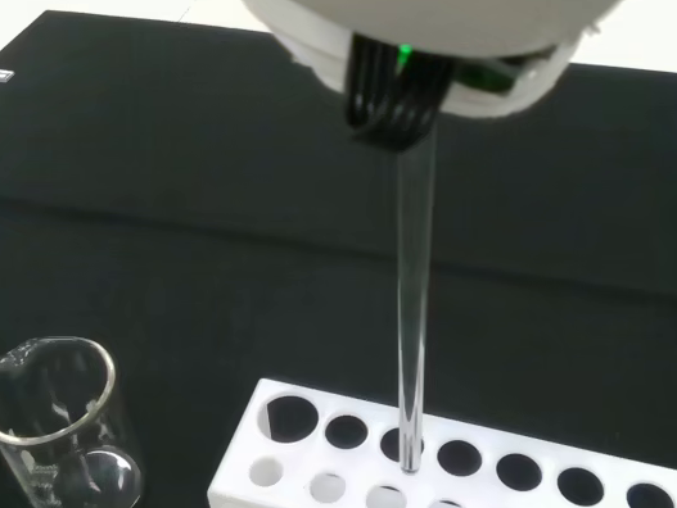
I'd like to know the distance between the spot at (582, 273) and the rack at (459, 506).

It comes to 27.7 cm.

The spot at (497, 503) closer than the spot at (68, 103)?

yes

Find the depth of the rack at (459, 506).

The camera is 37.2 cm from the rack at (459, 506).

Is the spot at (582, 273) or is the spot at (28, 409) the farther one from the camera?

Looks like the spot at (582, 273).

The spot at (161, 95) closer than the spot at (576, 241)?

no

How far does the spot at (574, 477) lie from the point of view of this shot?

Close to 38.8 cm.

